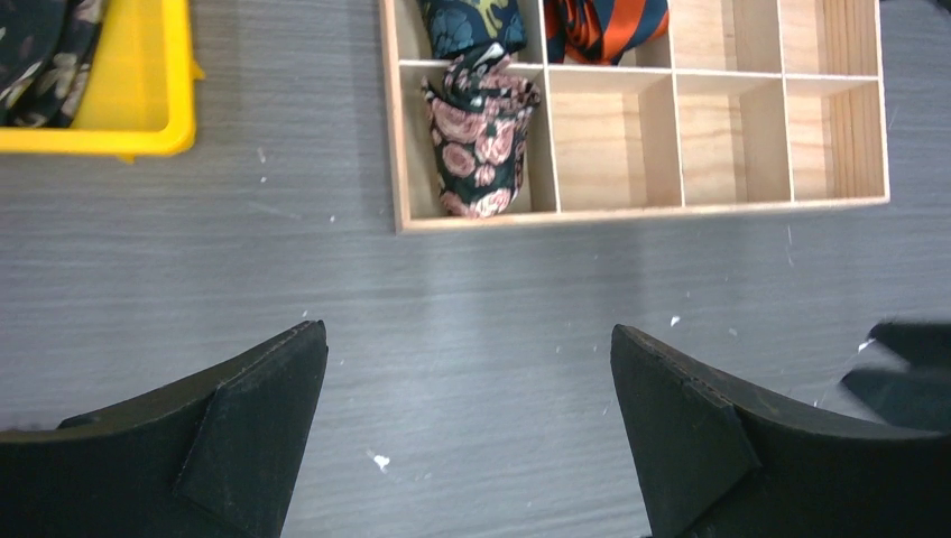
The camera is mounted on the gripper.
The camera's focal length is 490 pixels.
Query: What is the remaining forward travel for the fingers to reach the pale wooden compartment box at pixel [731, 120] in centimetres?
Result: The pale wooden compartment box at pixel [731, 120]: 31.6 cm.
Query: am i left of the pale wooden compartment box at pixel [731, 120]
Result: Yep.
Query: The blue patterned roll at pixel [467, 22] closer than 50 cm to the fingertips?
Result: Yep.
